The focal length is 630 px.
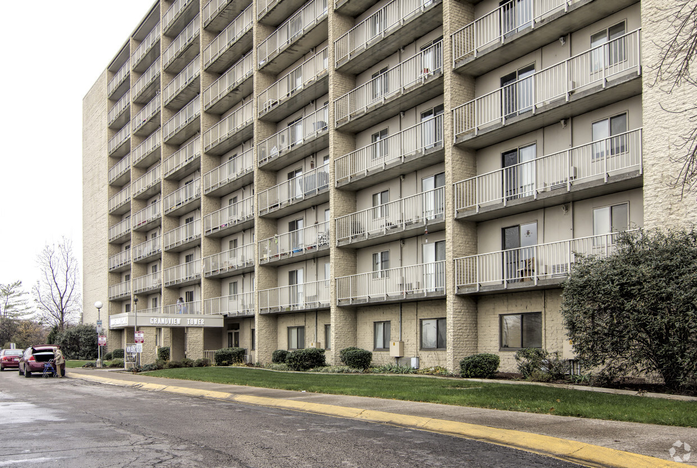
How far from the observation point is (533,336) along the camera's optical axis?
70.1 ft

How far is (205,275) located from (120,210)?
22179mm

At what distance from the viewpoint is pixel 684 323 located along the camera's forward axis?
14055 millimetres

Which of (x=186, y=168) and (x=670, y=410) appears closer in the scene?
(x=670, y=410)

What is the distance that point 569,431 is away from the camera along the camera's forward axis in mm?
9641

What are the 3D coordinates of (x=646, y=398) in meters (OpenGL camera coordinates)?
(6.33, -3.50, -13.36)

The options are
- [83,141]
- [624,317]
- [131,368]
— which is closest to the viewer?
[624,317]

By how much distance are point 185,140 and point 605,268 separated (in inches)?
1499

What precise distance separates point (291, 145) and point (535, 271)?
56.1 feet

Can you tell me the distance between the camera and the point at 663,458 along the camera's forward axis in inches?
305

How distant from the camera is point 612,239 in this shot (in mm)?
18422

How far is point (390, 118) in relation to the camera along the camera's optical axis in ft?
93.2

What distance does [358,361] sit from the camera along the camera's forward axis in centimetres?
2641

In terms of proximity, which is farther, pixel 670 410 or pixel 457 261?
pixel 457 261

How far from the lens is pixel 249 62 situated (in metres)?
38.1

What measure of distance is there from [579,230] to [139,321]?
2413 centimetres

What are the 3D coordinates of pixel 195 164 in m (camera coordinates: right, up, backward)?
(-10.76, 4.90, -44.22)

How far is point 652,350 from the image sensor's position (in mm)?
14891

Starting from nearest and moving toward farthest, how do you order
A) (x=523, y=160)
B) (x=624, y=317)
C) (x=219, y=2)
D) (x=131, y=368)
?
(x=624, y=317)
(x=523, y=160)
(x=131, y=368)
(x=219, y=2)

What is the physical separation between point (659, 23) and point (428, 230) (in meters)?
11.3

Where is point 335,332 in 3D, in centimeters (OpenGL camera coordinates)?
(-58, -452, -2877)

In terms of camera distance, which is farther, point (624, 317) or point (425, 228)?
point (425, 228)

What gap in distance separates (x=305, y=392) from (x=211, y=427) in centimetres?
651
